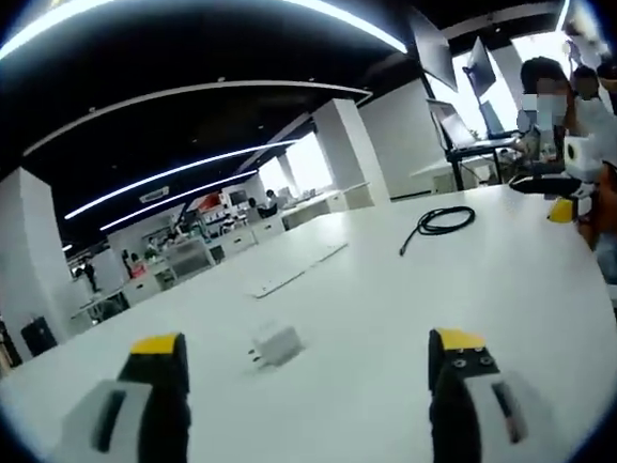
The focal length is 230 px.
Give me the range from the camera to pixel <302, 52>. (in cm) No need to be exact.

Its depth is about 216 centimeters.

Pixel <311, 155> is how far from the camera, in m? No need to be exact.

I'd say 5.80 meters.

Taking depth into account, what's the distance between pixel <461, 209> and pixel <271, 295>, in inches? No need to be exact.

29 inches

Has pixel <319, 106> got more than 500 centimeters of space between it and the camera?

Nope

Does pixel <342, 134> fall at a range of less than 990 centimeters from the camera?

Yep

